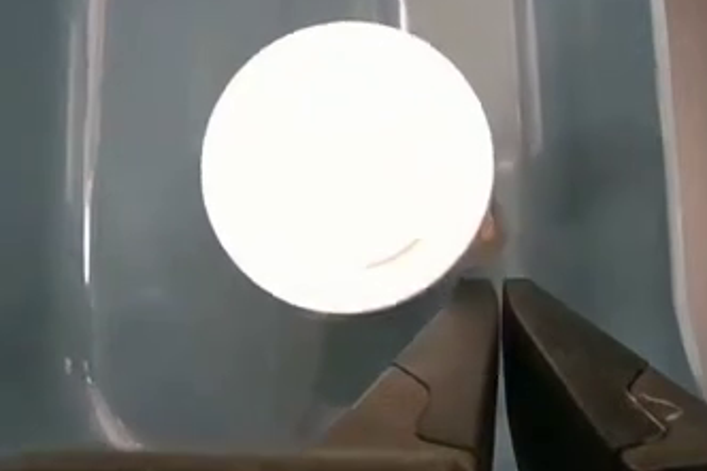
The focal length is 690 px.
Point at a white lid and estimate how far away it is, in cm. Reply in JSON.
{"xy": [348, 167], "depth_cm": 10.4}
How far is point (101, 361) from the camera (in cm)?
20.8
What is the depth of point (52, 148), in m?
0.211
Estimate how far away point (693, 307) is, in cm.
20.8
